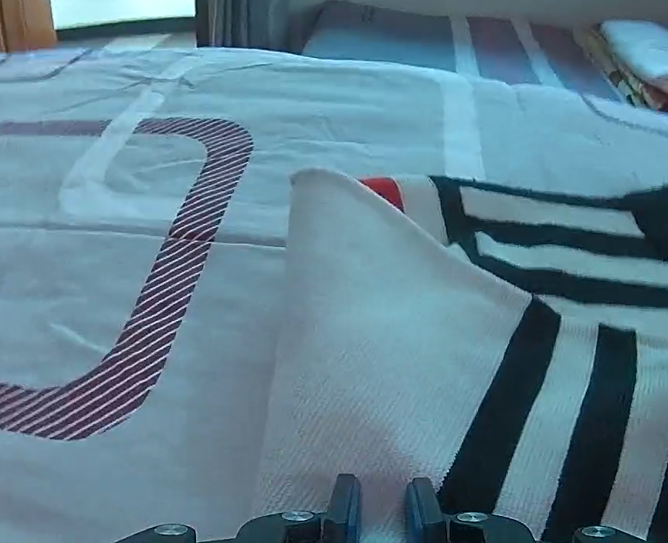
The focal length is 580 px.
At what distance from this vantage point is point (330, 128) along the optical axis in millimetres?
358

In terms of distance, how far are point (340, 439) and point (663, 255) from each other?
219 millimetres

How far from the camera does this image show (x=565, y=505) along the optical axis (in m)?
0.145

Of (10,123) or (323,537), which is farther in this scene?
(10,123)

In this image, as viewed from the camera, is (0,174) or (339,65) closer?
(0,174)

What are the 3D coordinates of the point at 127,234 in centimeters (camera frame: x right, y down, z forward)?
(-10.3, -2.0, 27.4)

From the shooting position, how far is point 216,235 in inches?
10.85

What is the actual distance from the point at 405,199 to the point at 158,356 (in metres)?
0.133

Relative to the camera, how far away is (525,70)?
1340 mm

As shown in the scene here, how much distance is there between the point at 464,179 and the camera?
298 millimetres

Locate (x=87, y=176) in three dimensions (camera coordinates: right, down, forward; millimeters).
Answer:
(-145, -59, 316)

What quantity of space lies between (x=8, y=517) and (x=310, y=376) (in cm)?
11.7

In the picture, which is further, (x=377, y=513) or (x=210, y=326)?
(x=210, y=326)

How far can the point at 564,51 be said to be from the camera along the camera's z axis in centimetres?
150.7

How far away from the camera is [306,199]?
21.9 centimetres

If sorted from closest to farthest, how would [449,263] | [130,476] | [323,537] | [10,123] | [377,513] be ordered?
[323,537] < [377,513] < [130,476] < [449,263] < [10,123]

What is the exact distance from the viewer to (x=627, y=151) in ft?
1.209

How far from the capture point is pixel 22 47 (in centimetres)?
182.6

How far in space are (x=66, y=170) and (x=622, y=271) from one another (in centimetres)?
31.7

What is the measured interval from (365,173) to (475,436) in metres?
0.191

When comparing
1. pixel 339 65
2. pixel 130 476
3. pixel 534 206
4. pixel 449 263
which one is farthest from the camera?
pixel 339 65

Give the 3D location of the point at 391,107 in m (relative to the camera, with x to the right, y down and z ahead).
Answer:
(0.038, -0.114, 0.387)

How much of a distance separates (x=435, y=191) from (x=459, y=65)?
1173mm
